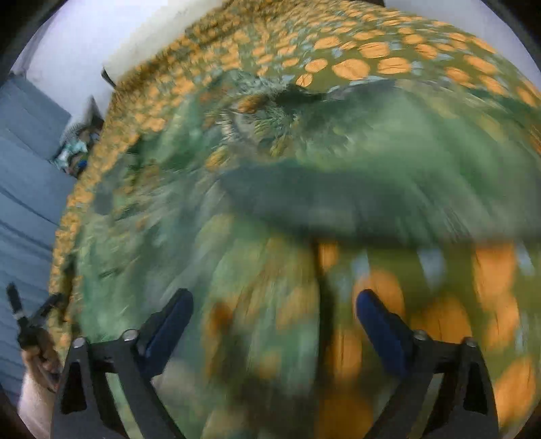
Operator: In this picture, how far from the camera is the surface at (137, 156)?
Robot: around 30.0cm
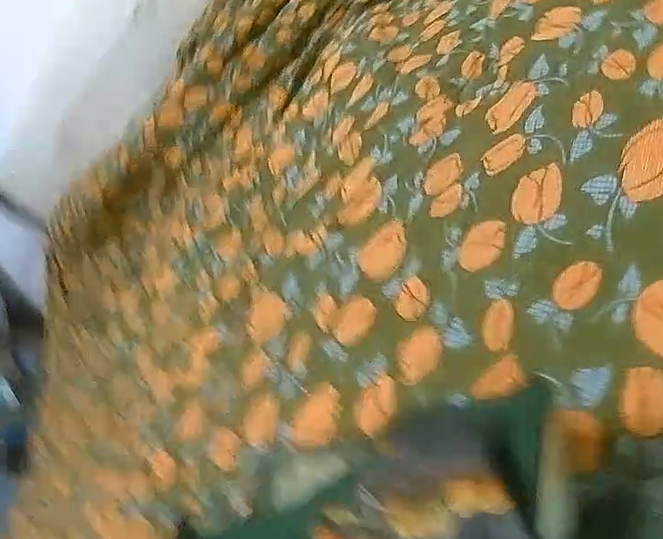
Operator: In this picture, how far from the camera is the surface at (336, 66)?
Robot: around 75.6cm
